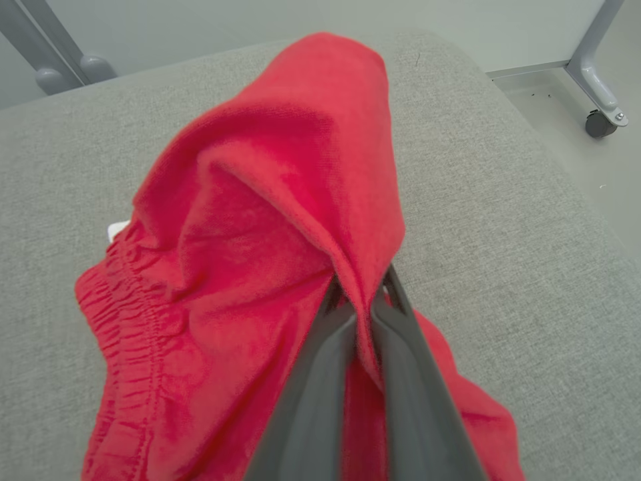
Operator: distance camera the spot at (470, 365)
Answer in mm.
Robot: ~166 millimeters
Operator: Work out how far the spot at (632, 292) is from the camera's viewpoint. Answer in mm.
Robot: ~172 millimeters
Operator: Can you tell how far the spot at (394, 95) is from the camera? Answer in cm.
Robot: ~26.2 centimeters
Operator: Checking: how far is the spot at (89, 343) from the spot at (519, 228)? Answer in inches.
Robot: ~10.0 inches
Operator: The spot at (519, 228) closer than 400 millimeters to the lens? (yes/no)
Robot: yes
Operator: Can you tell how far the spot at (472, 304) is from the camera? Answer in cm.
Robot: ~17.9 centimeters
